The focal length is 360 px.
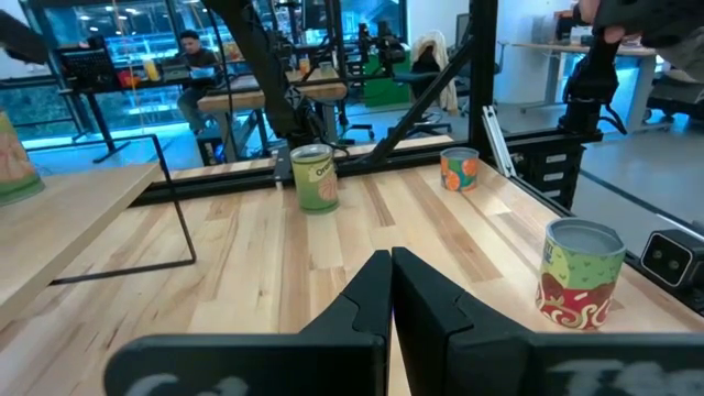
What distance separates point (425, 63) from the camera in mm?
3331

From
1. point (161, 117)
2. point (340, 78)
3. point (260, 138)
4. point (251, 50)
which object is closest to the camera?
point (251, 50)

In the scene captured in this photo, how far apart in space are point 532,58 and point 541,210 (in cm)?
418.4

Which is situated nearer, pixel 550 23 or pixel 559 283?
pixel 559 283

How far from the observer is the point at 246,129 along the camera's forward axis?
2.623 metres

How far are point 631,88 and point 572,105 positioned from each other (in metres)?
3.493

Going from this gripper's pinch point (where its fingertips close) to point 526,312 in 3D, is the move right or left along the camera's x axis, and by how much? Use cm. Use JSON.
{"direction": "right", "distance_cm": 16.2}

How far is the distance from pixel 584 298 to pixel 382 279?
315 millimetres

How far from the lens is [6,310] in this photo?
0.204m

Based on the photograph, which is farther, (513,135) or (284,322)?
(513,135)

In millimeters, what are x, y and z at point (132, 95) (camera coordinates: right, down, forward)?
(-2255, -1081, 3568)

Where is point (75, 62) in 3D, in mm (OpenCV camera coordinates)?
(-2660, -1328, 3344)

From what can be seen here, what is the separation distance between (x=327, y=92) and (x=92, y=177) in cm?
163.9

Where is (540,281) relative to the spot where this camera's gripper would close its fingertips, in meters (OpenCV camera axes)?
(0.174, 0.060, 0.243)

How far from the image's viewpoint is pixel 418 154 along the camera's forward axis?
758mm

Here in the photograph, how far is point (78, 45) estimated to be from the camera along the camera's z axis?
331.6 centimetres

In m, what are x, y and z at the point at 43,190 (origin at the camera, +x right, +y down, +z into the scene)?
(-0.327, -0.012, 0.369)

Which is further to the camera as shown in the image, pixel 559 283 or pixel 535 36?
pixel 535 36

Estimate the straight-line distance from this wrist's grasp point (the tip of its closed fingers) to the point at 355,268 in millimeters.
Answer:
345

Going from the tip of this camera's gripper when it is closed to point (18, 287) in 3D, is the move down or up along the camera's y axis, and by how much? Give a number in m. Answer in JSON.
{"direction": "down", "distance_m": 0.033}

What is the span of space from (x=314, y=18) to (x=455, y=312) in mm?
3288

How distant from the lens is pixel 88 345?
14.54 inches

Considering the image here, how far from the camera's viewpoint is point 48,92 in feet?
11.541

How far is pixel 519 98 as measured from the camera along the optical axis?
4.188 metres

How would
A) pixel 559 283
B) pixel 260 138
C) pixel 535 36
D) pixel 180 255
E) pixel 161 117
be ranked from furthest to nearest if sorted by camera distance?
1. pixel 535 36
2. pixel 161 117
3. pixel 260 138
4. pixel 180 255
5. pixel 559 283

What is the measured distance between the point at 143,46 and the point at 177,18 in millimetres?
448

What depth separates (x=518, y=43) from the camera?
401.1 centimetres
